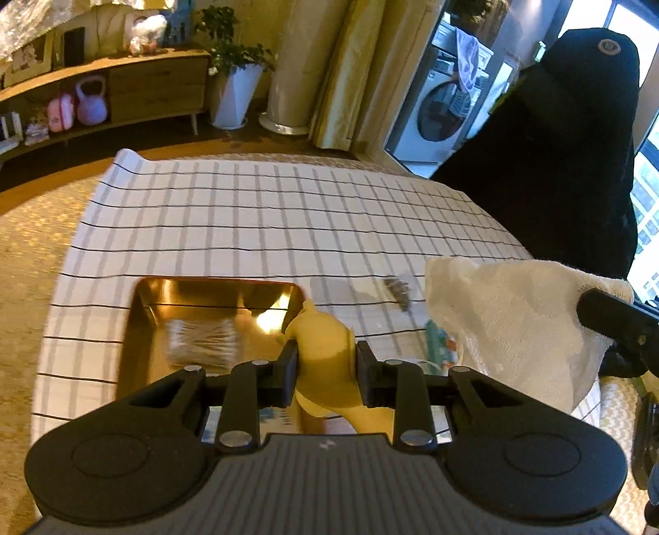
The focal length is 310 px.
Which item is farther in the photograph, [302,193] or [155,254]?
[302,193]

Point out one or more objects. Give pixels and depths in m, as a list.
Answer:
- yellow soft toy (325, 354): 0.136 m
- checked desk (264, 214): 0.464 m

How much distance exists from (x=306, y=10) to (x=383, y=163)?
96.3 cm

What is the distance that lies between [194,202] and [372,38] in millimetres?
1358

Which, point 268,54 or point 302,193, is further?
point 268,54

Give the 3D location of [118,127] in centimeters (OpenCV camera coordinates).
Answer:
(-116.0, -81.8, 128.6)

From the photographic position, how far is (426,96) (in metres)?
1.539

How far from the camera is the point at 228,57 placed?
1.178m

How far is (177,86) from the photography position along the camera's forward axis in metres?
1.163

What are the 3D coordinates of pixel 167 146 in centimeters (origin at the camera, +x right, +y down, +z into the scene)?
(-80.6, -65.0, 132.0)

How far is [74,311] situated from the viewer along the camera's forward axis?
273 mm

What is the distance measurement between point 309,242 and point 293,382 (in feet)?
1.126

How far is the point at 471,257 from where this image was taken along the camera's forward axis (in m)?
0.543

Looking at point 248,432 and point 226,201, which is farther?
point 226,201

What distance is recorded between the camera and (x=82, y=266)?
0.314 meters

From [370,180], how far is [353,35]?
3.585 ft

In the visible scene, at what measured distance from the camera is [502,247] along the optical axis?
60.5cm

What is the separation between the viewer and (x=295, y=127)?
163.8cm
